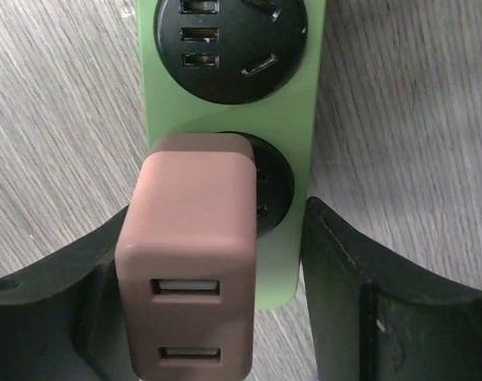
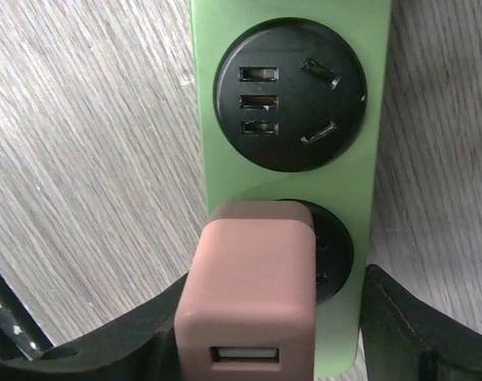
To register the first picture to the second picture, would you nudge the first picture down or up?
Down
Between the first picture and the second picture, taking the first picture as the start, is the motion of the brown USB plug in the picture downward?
Yes
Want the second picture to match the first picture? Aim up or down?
Down
